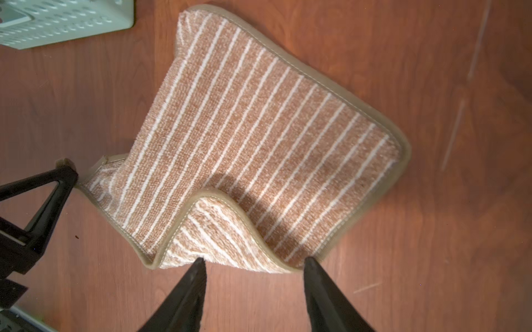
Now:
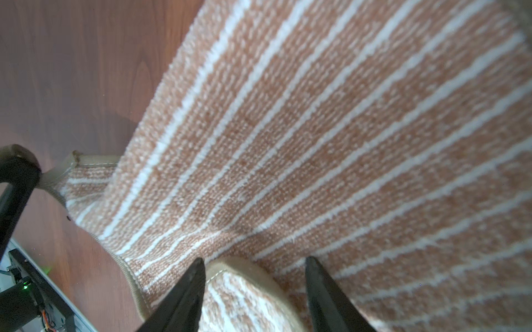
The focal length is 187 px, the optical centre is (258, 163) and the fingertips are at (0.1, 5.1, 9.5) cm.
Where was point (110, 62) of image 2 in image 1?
[121, 107]
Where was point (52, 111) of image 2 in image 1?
[73, 150]
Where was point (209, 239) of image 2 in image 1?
[188, 190]
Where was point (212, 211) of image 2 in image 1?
[187, 163]
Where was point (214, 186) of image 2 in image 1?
[185, 144]
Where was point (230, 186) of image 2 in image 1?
[193, 145]
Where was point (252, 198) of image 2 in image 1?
[207, 151]
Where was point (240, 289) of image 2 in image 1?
[206, 209]
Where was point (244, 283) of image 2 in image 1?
[206, 200]
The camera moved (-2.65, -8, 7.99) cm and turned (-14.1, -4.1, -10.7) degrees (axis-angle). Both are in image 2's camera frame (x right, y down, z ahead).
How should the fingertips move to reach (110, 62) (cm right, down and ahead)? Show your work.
In image 1: (121, 107)
Lens distortion: small
With the camera's turn undone = (121, 107) rotated by (14.1, 4.1, 10.7) degrees = (143, 30)
Disparity in x = 143 − 110 = 33 px
Pixels from centre = 143 − 258 = -115 px
Depth = (focal length × move right − pixels from centre × move ahead) ÷ disparity = (187 × (-2.65) − (-115) × 7.99) ÷ 33 = (-495.55 − (-918.85)) ÷ 33 = 423.3 ÷ 33 = 12.8 cm
Right of the camera ≈ -10.2 cm
Down from the camera ≈ -6.5 cm
From the fingertips = (right, down, depth) − fingertips = (-10.2, -6.5, 12.8) − (0.1, 5.1, 9.5) = (-10.3, -11.6, 3.3) cm
Between the fingers? no
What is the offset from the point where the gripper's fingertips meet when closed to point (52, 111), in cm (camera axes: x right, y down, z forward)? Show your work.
In image 1: (73, 150)
Lens distortion: small
With the camera's turn undone = (73, 150) rotated by (14.1, 4.1, 10.7) degrees = (96, 71)
Disparity in x = 96 − 52 = 44 px
Pixels from centre = 96 − 258 = -162 px
Depth = (focal length × move right − pixels from centre × move ahead) ÷ disparity = (187 × (-2.65) − (-162) × 7.99) ÷ 44 = (-495.55 − (-1294.38)) ÷ 44 = 798.83 ÷ 44 = 18.2 cm
Right of the camera ≈ -20.1 cm
Down from the camera ≈ -4.9 cm
From the fingertips = (right, down, depth) − fingertips = (-20.1, -4.9, 18.2) − (0.1, 5.1, 9.5) = (-20.2, -10.0, 8.7) cm
Between the fingers? no
